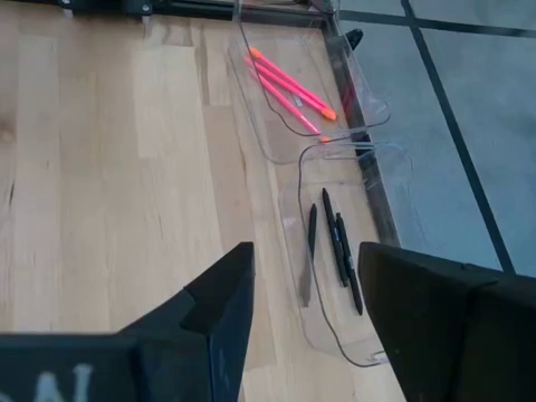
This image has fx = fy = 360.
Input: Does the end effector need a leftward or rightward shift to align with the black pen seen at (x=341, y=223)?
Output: Right
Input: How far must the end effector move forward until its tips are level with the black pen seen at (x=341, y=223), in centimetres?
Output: 39.6 cm
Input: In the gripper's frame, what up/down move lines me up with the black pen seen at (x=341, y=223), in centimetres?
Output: Down by 16.7 cm
